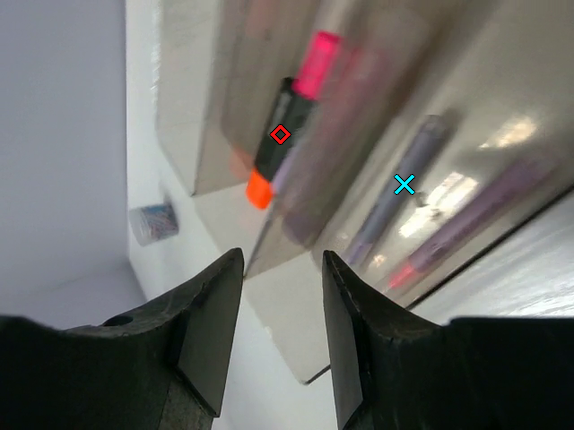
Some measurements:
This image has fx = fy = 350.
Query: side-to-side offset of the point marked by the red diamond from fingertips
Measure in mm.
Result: left by 5
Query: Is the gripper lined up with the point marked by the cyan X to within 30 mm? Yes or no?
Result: No
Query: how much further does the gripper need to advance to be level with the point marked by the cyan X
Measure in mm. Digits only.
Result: 49
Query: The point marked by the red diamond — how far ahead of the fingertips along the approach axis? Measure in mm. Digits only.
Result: 106
